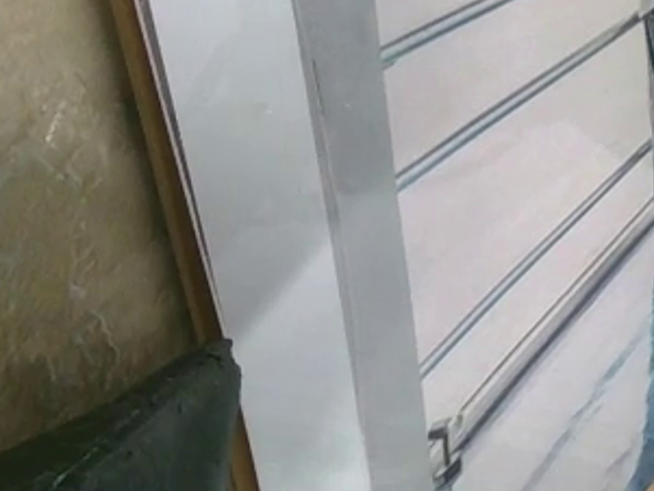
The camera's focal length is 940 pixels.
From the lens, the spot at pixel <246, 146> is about 154mm away.
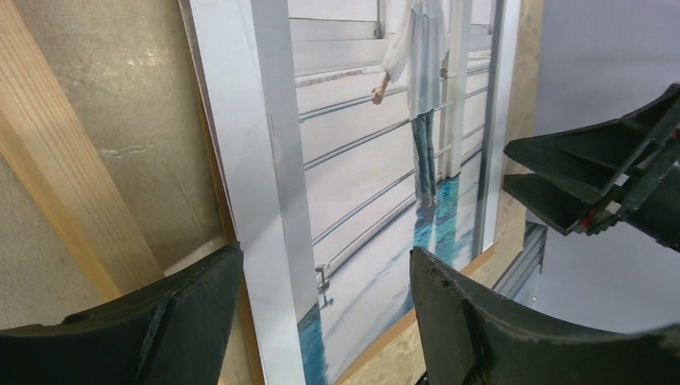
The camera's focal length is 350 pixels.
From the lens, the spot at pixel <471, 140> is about 294mm away.
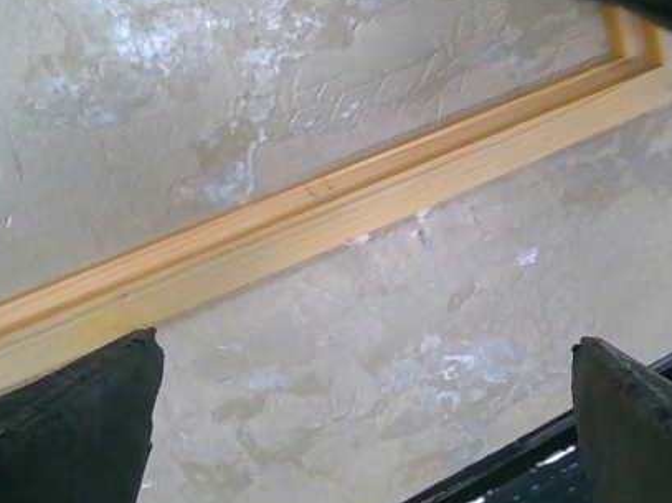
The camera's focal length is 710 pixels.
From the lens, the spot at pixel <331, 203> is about 246mm away.
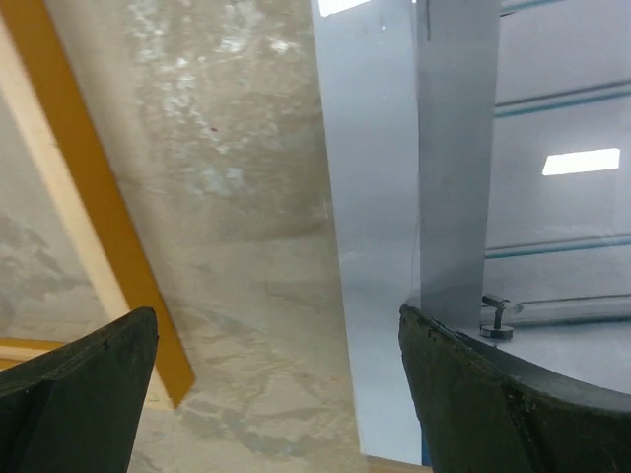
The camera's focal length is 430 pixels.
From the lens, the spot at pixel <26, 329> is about 241mm away.
